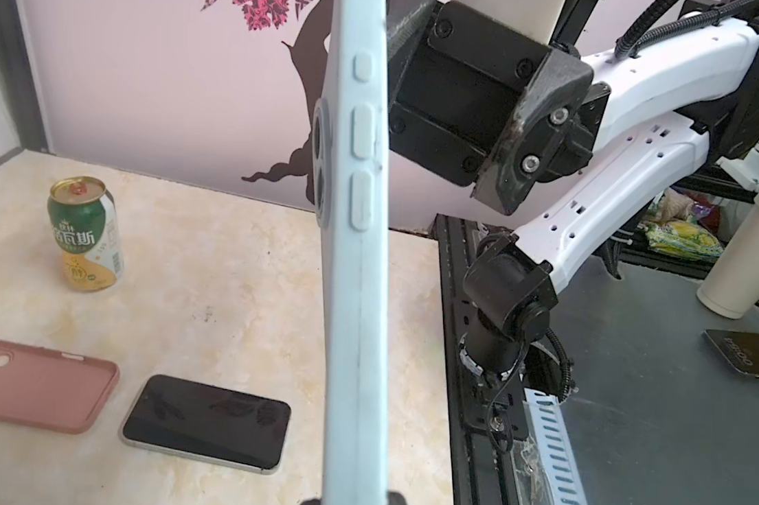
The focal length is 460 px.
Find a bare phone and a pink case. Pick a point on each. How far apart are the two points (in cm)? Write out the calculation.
Bare phone: pixel (188, 418), depth: about 44.3 cm
Pink case: pixel (46, 388), depth: about 44.8 cm
Gap in the image plane: about 14.2 cm
Depth gap = 44.8 - 44.3 = 0.5 cm
Straight-line distance = sqrt(gap in the image plane^2 + depth gap^2) = sqrt(14.2^2 + 0.5^2) = 14.2 cm
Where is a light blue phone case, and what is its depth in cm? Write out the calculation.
Position in the image: (348, 141)
Edge pixels: (325, 320), (387, 319)
Size in pixels = sqrt((387 - 325)^2 + (320 - 319)^2) = 62 px
Physical size: about 1.1 cm
Depth = focal length * physical size / size in pixels = 460 * 1.1 / 62 = 8.2 cm
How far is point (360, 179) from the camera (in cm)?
8.7
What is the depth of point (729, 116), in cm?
41.9
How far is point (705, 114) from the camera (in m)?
0.427
